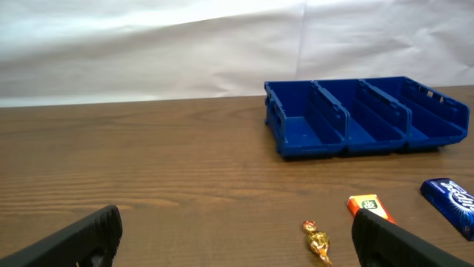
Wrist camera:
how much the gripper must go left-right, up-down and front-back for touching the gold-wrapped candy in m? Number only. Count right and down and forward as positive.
(0.086, 0.143, 0.114)
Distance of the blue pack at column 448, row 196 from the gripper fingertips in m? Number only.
0.327
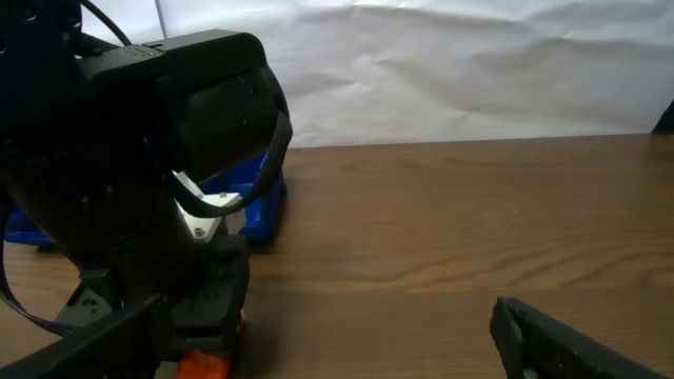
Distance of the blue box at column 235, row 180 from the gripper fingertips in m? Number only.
0.424
